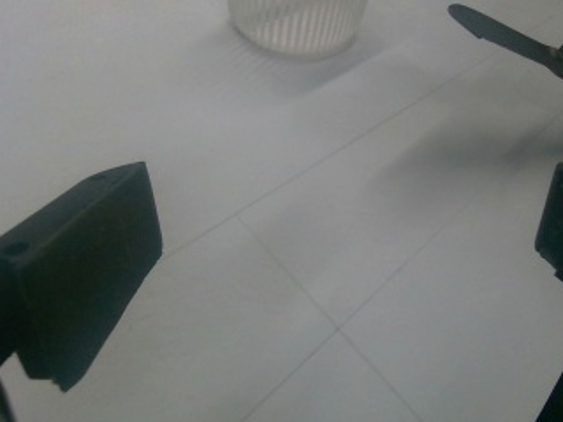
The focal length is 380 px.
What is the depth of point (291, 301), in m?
0.215
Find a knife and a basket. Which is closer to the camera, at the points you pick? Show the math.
Knife: at (514, 39), depth: about 25.5 cm
Basket: at (298, 20), depth: about 29.6 cm
Depths: 25.5 < 29.6
Closer: knife
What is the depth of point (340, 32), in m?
0.327
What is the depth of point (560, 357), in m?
0.231
